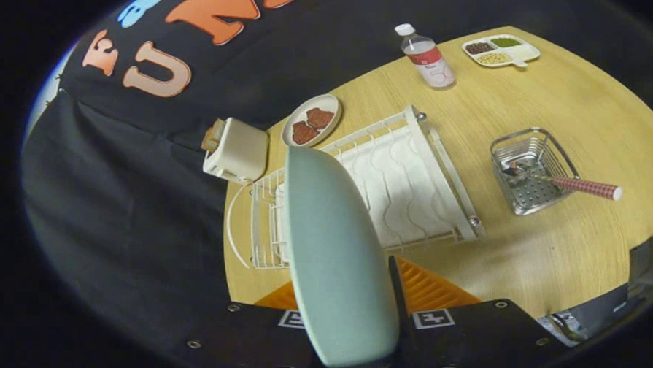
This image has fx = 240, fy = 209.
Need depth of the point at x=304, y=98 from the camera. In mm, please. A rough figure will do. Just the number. 694
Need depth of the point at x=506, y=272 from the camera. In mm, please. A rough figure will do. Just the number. 229
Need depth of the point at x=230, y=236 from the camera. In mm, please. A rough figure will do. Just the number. 648
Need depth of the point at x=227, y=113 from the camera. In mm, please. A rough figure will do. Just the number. 752
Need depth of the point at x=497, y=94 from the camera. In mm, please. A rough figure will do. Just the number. 317
